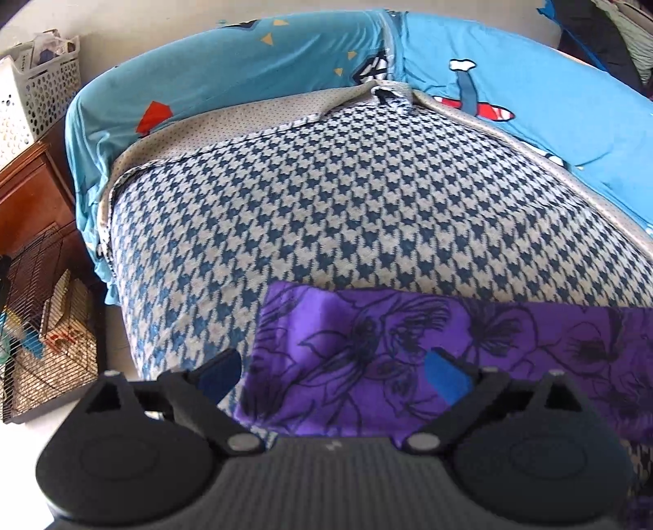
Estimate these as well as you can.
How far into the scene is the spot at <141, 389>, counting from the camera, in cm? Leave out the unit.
7.7
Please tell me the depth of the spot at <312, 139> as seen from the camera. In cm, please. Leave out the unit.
35.8
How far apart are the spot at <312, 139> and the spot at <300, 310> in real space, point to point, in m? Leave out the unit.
0.257
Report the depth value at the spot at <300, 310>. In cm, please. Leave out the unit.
19.6
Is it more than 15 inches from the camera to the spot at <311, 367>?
No
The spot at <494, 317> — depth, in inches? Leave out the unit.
7.3
